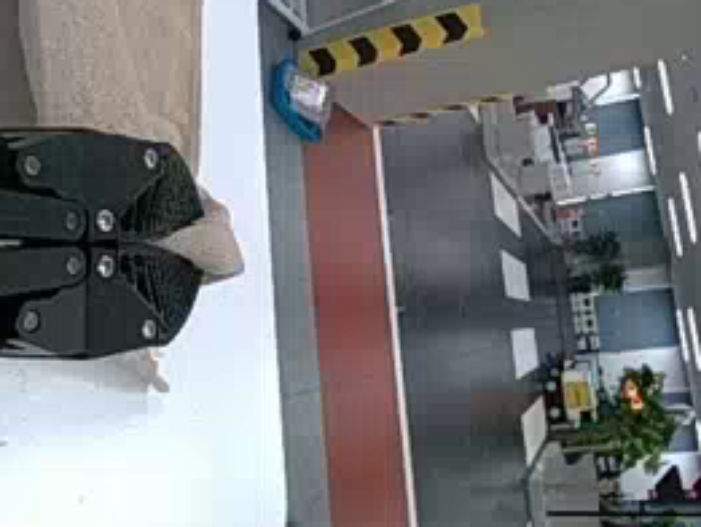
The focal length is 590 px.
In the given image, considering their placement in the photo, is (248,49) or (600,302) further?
(600,302)

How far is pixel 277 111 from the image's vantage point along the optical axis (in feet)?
7.466

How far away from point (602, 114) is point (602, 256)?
332.7 centimetres

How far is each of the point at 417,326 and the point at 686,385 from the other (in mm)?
12083

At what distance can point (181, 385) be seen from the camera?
444 millimetres

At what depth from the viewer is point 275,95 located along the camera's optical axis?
223.5 cm

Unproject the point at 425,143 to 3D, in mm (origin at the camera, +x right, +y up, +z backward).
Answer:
(561, 887, -4259)

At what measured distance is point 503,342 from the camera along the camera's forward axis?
6.065 metres

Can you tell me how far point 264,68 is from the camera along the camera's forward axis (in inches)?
88.35

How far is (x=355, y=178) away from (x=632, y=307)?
1240.1 cm

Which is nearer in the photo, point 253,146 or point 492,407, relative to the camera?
point 253,146

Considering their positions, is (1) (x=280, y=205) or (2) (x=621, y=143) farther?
(2) (x=621, y=143)

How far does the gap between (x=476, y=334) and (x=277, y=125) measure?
322.3cm

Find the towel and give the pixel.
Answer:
(114,41)

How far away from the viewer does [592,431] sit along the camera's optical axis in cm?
801.5

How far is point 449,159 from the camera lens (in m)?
4.939

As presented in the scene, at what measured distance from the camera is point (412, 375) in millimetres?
3316

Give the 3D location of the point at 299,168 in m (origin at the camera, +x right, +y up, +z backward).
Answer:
(-0.203, 0.390, -2.388)
